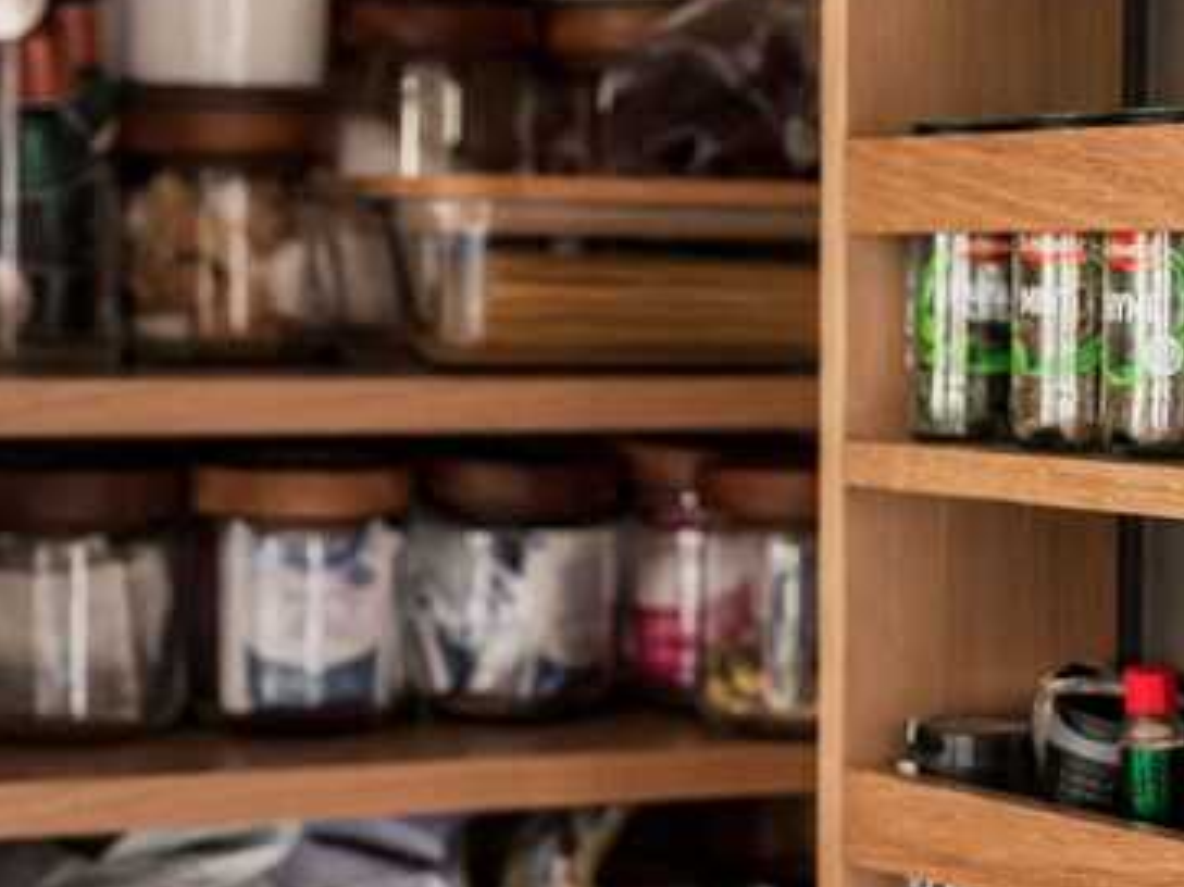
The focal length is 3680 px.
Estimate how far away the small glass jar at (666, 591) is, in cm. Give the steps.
Edges: (669, 445), (662, 698)
True size ≈ 14.2 cm
Size in pixels = √((669 − 662)² + (698 − 445)²) = 253 px
Depth = focal length × true size ÷ size in pixels = 3680 × 14.2 ÷ 253 = 206.5 cm
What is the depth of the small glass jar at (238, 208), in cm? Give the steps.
Edges: (224, 90), (224, 360)
True size ≈ 14.8 cm
Size in pixels = 360 − 90 = 270 px
Depth = focal length × true size ÷ size in pixels = 3680 × 14.8 ÷ 270 = 201.7 cm
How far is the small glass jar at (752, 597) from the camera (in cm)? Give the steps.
Edges: (766, 461), (757, 728)
True size ≈ 14.5 cm
Size in pixels = √((766 − 757)² + (728 − 461)²) = 267 px
Depth = focal length × true size ÷ size in pixels = 3680 × 14.5 ÷ 267 = 199.9 cm
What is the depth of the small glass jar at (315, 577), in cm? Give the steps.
Edges: (301, 459), (301, 728)
True size ≈ 14.4 cm
Size in pixels = 728 − 459 = 269 px
Depth = focal length × true size ÷ size in pixels = 3680 × 14.4 ÷ 269 = 197.0 cm
